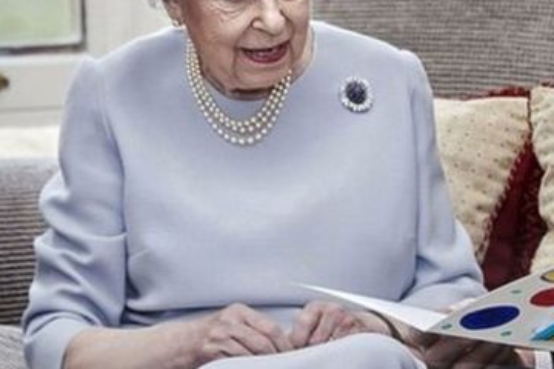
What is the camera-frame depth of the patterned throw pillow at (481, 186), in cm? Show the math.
Edges: (472, 98), (479, 260)
Physical size across the view ≈ 22.0 cm
Size in pixels = √((479 − 472)² + (260 − 98)²) = 162 px
Focal length ≈ 1920 px
Depth = focal length × physical size ÷ size in pixels = 1920 × 22.0 ÷ 162 = 260.7 cm
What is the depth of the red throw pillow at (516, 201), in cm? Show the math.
Edges: (521, 87), (512, 281)
Physical size across the view ≈ 26.4 cm
Size in pixels = √((521 − 512)² + (281 − 87)²) = 194 px
Depth = focal length × physical size ÷ size in pixels = 1920 × 26.4 ÷ 194 = 261.3 cm
